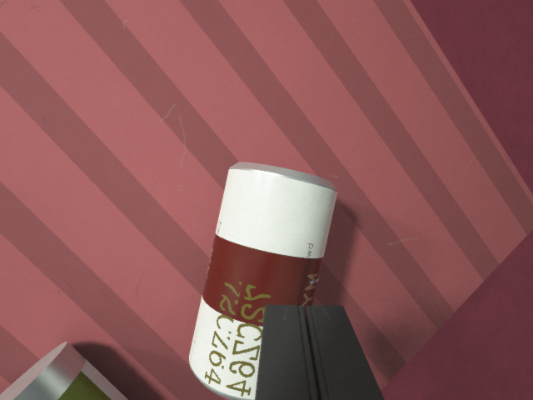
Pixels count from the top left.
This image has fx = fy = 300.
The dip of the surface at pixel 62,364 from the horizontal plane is 80°.
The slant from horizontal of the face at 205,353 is 54°.
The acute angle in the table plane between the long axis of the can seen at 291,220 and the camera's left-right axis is 78°.
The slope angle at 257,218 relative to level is 29°.
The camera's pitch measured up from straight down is 13°.
